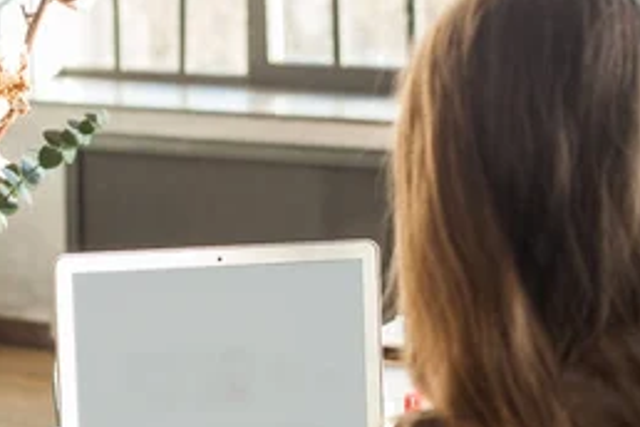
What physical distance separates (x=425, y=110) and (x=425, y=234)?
0.25 ft

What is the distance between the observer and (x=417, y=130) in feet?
3.79

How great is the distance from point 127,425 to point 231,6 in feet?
15.5

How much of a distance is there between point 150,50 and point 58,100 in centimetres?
65

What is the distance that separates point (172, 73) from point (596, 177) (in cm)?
556

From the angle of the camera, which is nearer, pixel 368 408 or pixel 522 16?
pixel 522 16

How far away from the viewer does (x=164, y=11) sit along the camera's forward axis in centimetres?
662

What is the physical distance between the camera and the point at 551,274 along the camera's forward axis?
113 cm

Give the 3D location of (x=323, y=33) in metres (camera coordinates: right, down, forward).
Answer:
(0.01, -0.60, 6.31)

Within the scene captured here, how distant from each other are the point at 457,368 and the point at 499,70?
7.1 inches

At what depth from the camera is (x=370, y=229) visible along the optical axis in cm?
544

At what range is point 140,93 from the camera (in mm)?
6271

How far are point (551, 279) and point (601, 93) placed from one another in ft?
0.38

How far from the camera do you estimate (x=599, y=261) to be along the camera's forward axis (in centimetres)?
112

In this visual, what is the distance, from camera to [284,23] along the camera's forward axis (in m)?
6.40

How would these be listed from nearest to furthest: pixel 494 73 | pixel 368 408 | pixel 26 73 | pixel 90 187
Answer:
pixel 494 73, pixel 26 73, pixel 368 408, pixel 90 187

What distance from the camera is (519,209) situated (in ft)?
3.67

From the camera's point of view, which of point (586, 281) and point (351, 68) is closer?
point (586, 281)

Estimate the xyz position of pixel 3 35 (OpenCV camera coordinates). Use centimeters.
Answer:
(-113, -64, 669)

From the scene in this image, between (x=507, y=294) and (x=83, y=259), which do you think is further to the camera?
(x=83, y=259)

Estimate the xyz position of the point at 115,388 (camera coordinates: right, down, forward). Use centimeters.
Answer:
(-20, 17, 185)

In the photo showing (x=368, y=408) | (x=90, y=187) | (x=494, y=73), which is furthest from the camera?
(x=90, y=187)

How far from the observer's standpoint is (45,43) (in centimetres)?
674
